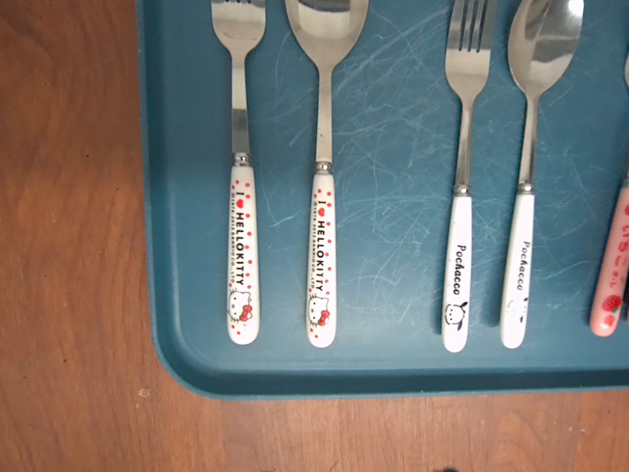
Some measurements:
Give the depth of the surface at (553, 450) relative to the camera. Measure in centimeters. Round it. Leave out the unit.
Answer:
24
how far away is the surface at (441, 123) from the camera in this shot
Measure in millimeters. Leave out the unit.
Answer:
195
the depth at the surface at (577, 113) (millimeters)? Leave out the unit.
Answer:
198
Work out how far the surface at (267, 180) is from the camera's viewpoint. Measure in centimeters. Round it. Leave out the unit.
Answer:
20
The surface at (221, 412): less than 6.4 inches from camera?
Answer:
No
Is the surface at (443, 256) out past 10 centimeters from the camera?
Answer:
Yes
